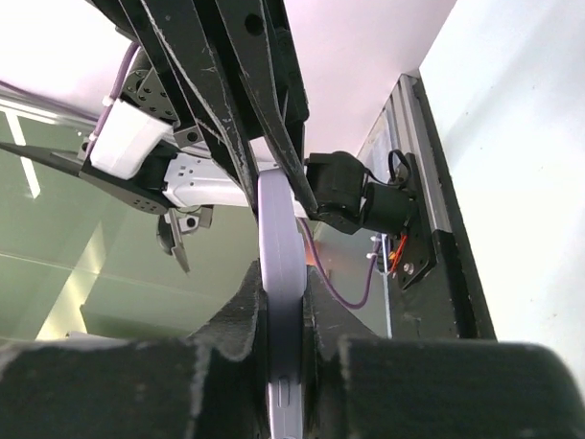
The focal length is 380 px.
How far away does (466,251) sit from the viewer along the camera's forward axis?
1.253ft

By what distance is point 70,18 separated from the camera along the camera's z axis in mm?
654

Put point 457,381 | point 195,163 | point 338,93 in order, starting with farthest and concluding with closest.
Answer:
point 338,93 → point 195,163 → point 457,381

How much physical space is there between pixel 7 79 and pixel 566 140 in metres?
0.955

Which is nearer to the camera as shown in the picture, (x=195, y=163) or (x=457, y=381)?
(x=457, y=381)

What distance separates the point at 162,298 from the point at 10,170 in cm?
77.3

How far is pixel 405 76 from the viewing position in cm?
67.3

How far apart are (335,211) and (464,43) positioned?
27.9cm

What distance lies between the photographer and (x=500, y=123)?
0.371 metres

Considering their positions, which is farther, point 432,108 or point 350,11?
point 350,11

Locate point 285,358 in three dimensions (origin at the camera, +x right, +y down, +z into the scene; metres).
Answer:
(-0.002, 0.040, 0.107)

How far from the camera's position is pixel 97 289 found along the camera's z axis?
5.545 feet

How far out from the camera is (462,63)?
47.7 cm

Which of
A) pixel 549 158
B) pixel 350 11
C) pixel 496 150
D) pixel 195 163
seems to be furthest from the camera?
pixel 350 11

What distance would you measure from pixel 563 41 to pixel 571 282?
0.678 ft

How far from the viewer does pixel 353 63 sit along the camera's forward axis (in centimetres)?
67.2

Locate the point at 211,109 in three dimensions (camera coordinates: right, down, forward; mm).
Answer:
(-35, -47, 162)

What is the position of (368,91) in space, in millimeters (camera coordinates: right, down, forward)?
(144, -241, 710)

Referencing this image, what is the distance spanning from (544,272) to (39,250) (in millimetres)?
1847

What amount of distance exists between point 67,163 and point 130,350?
832 mm

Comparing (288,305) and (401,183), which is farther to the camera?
(401,183)

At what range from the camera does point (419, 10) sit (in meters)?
0.593

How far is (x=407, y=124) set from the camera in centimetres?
60.4
